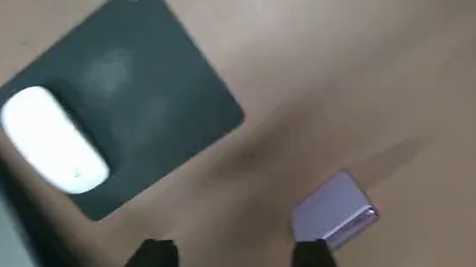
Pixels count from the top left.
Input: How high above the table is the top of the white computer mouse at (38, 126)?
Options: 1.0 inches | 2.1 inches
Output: 1.0 inches
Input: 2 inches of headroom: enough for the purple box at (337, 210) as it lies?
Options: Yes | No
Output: No
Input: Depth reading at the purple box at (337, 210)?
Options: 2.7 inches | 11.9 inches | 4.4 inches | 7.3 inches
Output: 11.9 inches
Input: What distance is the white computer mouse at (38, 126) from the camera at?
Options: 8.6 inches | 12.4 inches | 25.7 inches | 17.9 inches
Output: 12.4 inches
